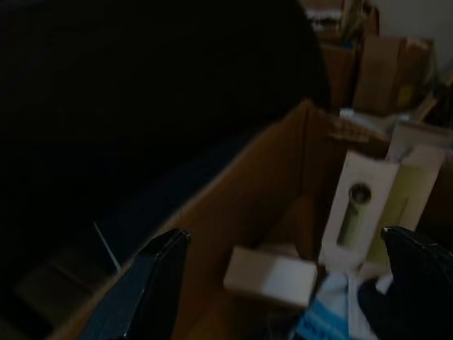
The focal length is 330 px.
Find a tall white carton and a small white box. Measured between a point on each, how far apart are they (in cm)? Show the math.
Tall white carton: at (372, 204), depth ≈ 34.6 cm
Small white box: at (269, 276), depth ≈ 35.7 cm
Difference across the image ≈ 13.2 cm
Depth difference = 35.7 − 34.6 = 1.1 cm
Distance = √(difference across the image² + depth difference²) = √(13.2² + 1.1²) = 13.2 cm
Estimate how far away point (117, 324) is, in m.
0.066
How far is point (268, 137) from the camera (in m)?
0.349
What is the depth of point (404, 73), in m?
0.883
